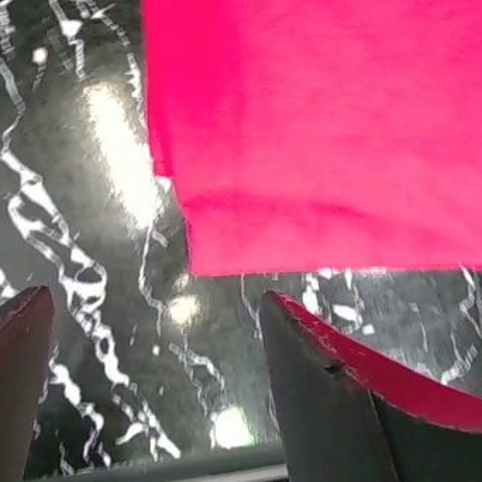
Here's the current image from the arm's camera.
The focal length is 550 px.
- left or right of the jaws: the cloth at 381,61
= right
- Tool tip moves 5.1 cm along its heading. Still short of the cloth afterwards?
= Yes.
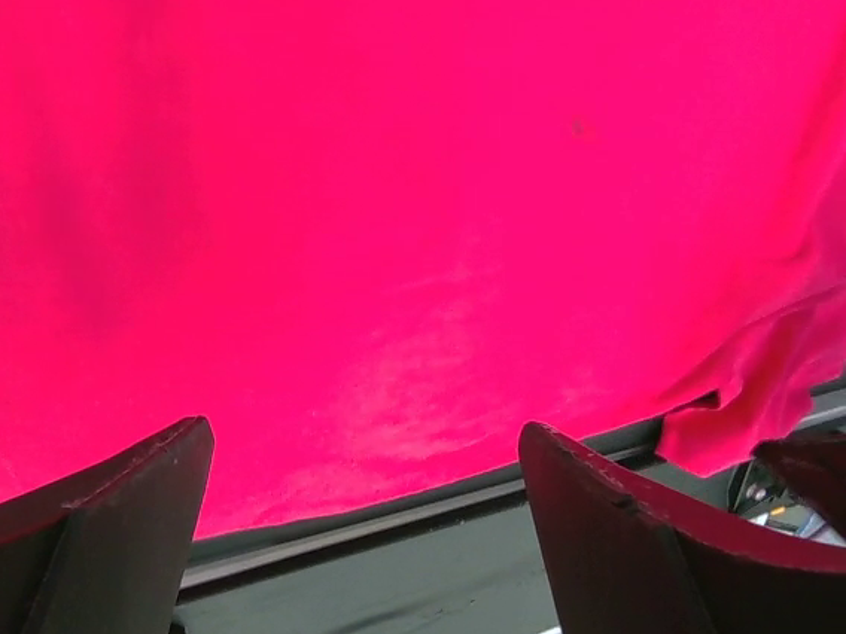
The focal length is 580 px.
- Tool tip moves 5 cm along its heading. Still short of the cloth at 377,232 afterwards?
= Yes.
